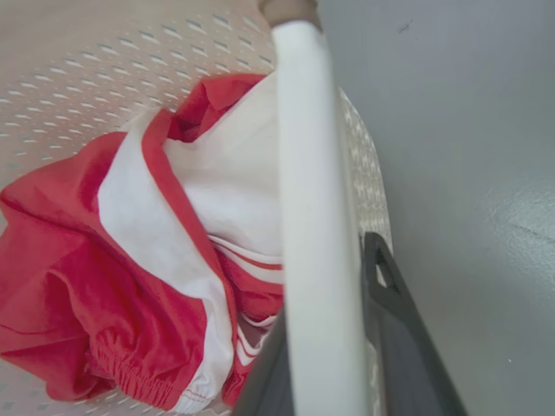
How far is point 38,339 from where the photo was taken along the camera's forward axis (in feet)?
0.605

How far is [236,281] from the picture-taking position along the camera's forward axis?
18.2cm

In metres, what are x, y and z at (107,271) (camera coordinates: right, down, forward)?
(-0.084, 0.032, 0.190)

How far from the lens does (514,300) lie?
6.93 inches

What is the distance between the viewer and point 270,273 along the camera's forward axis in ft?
0.566

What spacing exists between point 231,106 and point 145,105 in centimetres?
5.0

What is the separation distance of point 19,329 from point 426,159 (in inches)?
8.97

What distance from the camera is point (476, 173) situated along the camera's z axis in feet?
0.598

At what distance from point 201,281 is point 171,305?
23mm

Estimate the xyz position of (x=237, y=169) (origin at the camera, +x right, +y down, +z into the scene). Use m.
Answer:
(-0.019, -0.019, 0.180)

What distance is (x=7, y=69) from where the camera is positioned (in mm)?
158

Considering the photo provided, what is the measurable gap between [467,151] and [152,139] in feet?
0.547

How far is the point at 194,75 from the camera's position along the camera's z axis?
0.559ft

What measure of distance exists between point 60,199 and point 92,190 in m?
0.016

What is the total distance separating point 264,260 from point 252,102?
0.247 feet

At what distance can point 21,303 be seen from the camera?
7.13 inches

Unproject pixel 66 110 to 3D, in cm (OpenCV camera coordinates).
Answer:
(-10.7, -5.0, 19.6)

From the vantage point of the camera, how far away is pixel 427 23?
189 mm
